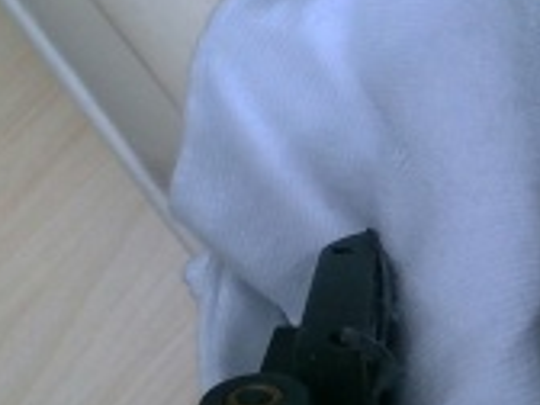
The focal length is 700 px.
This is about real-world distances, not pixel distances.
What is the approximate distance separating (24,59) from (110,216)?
0.083 meters

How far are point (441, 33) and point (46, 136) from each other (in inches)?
9.59

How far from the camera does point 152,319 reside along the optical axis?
29.4cm

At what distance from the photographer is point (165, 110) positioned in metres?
0.287

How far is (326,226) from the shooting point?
0.121 metres

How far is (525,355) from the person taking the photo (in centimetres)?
8.5

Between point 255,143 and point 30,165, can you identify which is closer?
point 255,143

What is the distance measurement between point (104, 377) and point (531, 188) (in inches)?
9.22

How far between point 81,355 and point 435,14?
0.763ft

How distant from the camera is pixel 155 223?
30.1 cm

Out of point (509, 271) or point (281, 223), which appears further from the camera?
point (281, 223)

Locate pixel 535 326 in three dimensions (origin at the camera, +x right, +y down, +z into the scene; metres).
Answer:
(0.035, 0.016, 0.087)

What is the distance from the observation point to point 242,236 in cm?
13.6

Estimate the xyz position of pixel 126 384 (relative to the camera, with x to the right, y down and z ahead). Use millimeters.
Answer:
(-56, 74, 292)

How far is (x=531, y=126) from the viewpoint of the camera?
0.349ft

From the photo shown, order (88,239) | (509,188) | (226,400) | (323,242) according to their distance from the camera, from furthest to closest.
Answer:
(88,239), (323,242), (509,188), (226,400)

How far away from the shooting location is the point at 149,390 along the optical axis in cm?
28.9

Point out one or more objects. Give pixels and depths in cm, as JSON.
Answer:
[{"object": "white sock", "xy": [400, 162], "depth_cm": 10.9}]
